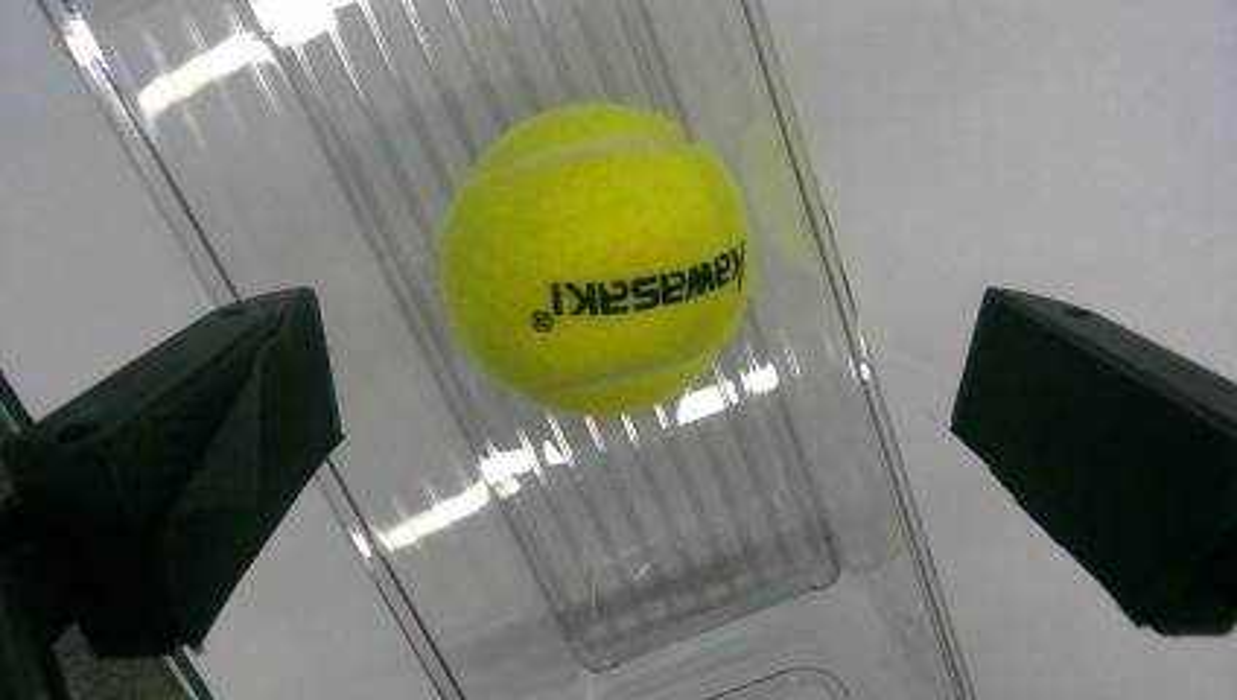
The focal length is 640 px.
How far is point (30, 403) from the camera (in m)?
0.177
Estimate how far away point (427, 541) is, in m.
0.193
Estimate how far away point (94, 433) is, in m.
0.054
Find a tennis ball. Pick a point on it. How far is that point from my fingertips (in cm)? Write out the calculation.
Where the fingertips would meet: pixel (646, 323), depth ≈ 10.8 cm
Tennis ball: pixel (593, 252), depth ≈ 10.8 cm
Ahead = object depth - fingertip depth = 10.8 - 10.8 = 0.0 cm
Right of the fingertips ≈ -0.9 cm
Down from the fingertips ≈ -1.2 cm
Total distance = √(ahead² + right² + down²) = √(0.0² + (-0.9)² + (-1.2)²) = 1.5 cm
